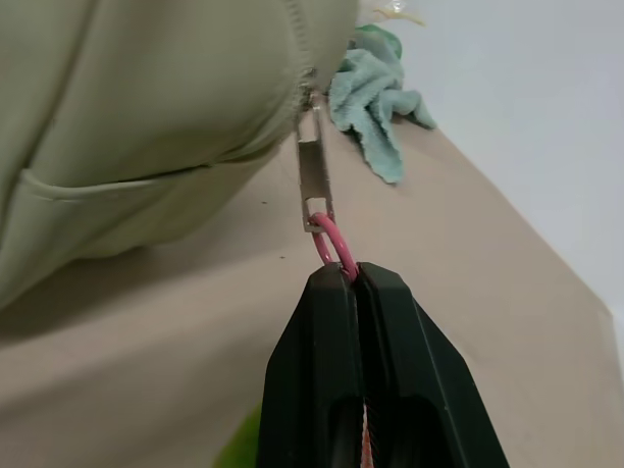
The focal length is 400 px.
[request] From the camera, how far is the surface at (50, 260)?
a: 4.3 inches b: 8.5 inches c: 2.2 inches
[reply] a
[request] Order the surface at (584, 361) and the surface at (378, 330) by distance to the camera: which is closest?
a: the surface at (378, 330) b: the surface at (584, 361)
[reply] a
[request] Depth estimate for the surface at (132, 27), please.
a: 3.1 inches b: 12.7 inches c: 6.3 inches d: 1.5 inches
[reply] a
